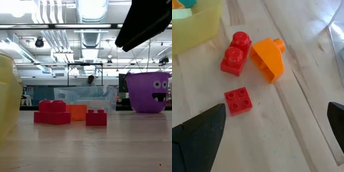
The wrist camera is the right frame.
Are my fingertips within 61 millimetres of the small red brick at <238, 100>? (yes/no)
no
